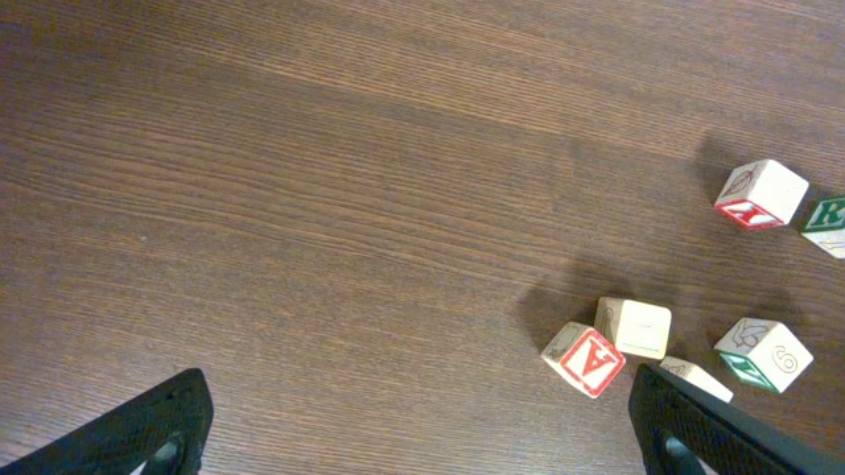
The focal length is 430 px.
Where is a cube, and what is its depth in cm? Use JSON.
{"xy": [763, 190], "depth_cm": 26.3}
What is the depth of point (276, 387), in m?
0.261
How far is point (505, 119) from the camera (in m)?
0.288
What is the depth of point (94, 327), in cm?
25.7
